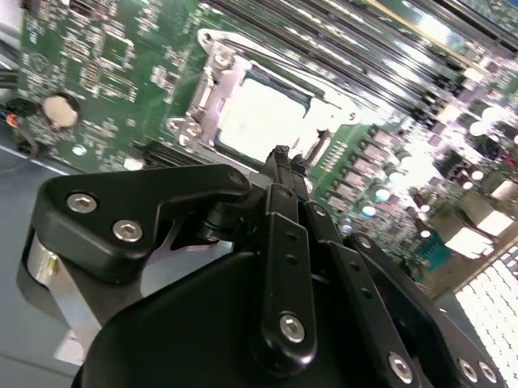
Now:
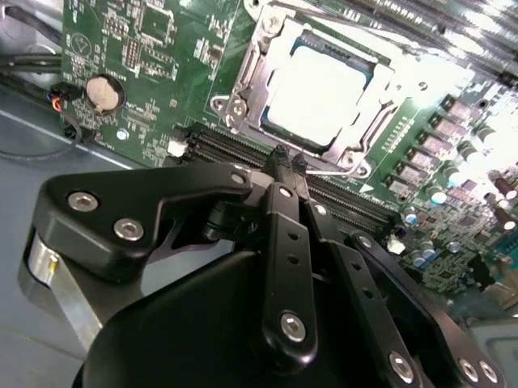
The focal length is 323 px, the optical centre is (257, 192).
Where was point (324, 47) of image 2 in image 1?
[269, 80]
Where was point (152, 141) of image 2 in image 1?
[109, 157]
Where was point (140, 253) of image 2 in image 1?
on the gripper
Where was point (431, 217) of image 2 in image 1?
[364, 227]
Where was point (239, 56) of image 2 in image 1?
[193, 83]
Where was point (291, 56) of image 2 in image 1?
[240, 86]
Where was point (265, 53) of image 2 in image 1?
[217, 82]
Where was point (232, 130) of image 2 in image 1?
[187, 149]
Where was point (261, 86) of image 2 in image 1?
[214, 111]
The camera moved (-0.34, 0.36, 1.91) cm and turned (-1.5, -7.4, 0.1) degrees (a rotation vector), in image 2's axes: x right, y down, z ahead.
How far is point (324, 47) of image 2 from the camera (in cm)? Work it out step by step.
Same point in image 1: (269, 80)
Lens distortion: small
Without the rotation = (269, 80) rotated by (1.5, 7.4, -0.1) degrees = (311, 69)
Parallax in y = 69 − 47 = 22 px
Pixels from centre = 69 − 192 = -123 px
Depth = (focal length × move down − pixels from centre × move ahead) ÷ parallax = (323 × 0.36 − (-123) × 1.91) ÷ 22 = (116.28 − (-234.93)) ÷ 22 = 351.21 ÷ 22 = 16.0 cm
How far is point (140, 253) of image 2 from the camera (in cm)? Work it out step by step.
Same point in image 1: it moves with the camera, so can't triangulate
Depth ≈ 6.8 cm
